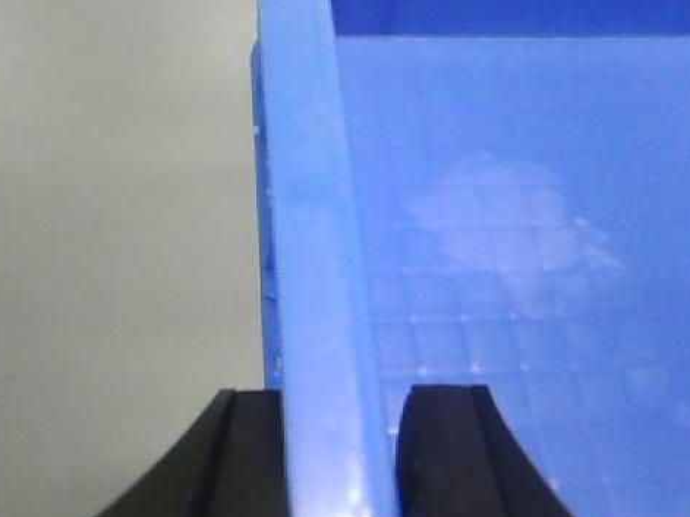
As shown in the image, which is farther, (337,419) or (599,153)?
(599,153)

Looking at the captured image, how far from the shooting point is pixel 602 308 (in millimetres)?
307

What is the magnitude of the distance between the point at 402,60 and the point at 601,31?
0.11 m

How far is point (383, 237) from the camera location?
0.31m

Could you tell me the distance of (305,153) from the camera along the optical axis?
123 mm

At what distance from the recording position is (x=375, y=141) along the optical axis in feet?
1.11

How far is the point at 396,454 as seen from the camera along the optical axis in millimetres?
107

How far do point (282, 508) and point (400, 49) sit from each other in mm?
305

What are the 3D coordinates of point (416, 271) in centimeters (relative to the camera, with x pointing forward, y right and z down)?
(30.9, 3.1, 0.6)

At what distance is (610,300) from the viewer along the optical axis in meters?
0.31

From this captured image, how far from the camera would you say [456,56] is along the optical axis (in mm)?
354

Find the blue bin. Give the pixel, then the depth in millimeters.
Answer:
(547,271), 314 millimeters

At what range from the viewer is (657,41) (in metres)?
0.38

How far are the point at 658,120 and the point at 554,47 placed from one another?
0.207 ft

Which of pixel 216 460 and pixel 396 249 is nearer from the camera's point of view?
pixel 216 460

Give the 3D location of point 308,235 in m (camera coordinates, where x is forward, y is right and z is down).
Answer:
(0.113, -0.006, -0.004)

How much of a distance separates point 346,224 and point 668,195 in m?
0.26
